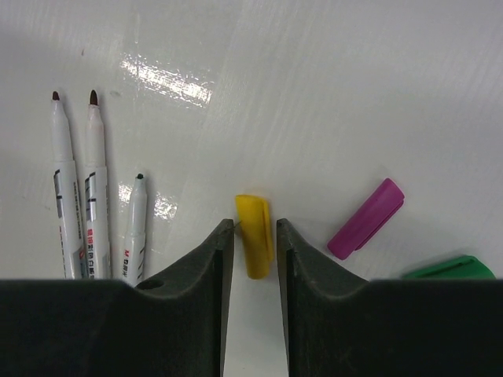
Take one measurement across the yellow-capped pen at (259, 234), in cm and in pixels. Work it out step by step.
Real size ≈ 1.4 cm
Endpoints: (242, 238), (271, 233)
Size in the image = √((271 - 242)² + (238 - 233)²) = 29 px
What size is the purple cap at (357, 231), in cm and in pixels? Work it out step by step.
Real size ≈ 4.1 cm
Endpoints: (335, 256), (398, 187)
Size in the image = √((398 - 335)² + (256 - 187)²) = 93 px
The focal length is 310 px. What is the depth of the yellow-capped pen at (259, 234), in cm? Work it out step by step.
Depth = focal length × real size / size in the image = 310 × 1.4 / 29 = 15.0 cm
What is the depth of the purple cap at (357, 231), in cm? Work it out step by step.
Depth = focal length × real size / size in the image = 310 × 4.1 / 93 = 13.7 cm
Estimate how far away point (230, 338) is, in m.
0.169
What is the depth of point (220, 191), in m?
0.150
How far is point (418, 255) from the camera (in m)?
0.146
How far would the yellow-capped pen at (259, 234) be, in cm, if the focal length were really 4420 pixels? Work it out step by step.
Depth = focal length × real size / size in the image = 4420 × 1.4 / 29 = 213.4 cm
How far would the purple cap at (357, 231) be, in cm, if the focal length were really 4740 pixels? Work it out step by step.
Depth = focal length × real size / size in the image = 4740 × 4.1 / 93 = 209.0 cm
